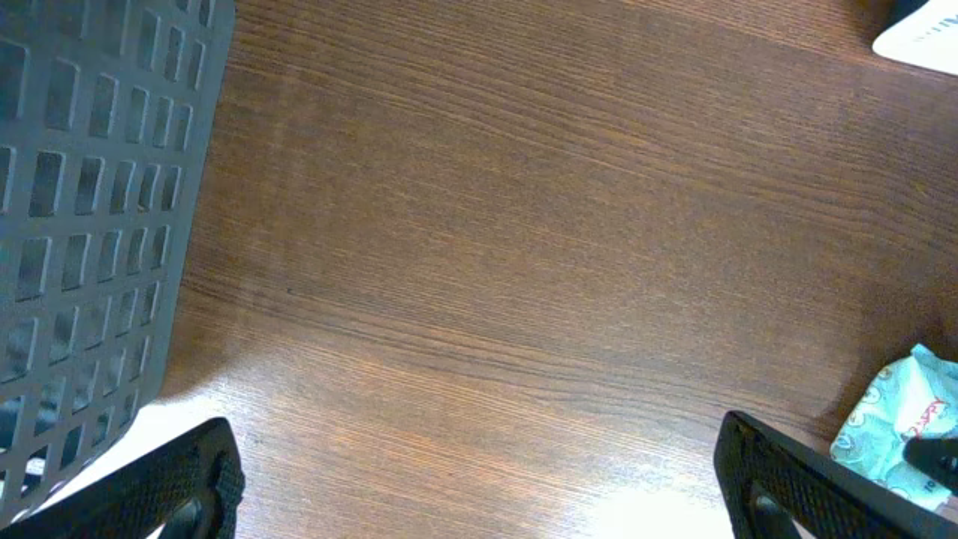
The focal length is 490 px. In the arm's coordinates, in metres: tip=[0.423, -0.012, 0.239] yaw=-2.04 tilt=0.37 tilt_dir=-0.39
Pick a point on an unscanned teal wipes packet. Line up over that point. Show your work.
Unscanned teal wipes packet: pixel (906, 409)
Where the gripper would land: (491, 287)
Error right in the image ≈ 0.276 m
Error up in the image ≈ -0.074 m
Image right, in the arm's axes = (cos(yaw), sin(yaw)) = (cos(-2.04), sin(-2.04)) = (-0.452, -0.892)
Image up, in the arm's axes = (-sin(yaw), cos(yaw)) = (0.892, -0.452)
Move = error right × image right + error up × image up = 0.276 × (-0.452, -0.892) + (-0.074) × (0.892, -0.452) = (-0.191, -0.213) m
Goal = tip + move = (0.423, -0.012) + (-0.191, -0.213) = (0.232, -0.225) m
Distance to move = √((-0.191)² + (-0.213)²) = 0.286 m
Lined up before the move (within 0.02 m)? 0.286 ≥ 0.02, so no
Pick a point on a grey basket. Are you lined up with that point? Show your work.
Grey basket: pixel (111, 62)
Where the gripper would land: (491, 287)
Error right in the image ≈ -0.175 m
Error up in the image ≈ 0.117 m
Image right, in the arm's axes = (cos(yaw), sin(yaw)) = (cos(-2.04), sin(-2.04)) = (-0.452, -0.892)
Image up, in the arm's axes = (-sin(yaw), cos(yaw)) = (0.892, -0.452)
Move = error right × image right + error up × image up = -0.175 × (-0.452, -0.892) + 0.117 × (0.892, -0.452) = (0.183, 0.103) m
Goal = tip + move = (0.423, -0.012) + (0.183, 0.103) = (0.606, 0.091) m
Distance to move = √(0.183² + 0.103²) = 0.210 m
Lined up (within 0.02 m)? 0.210 ≥ 0.02, so no
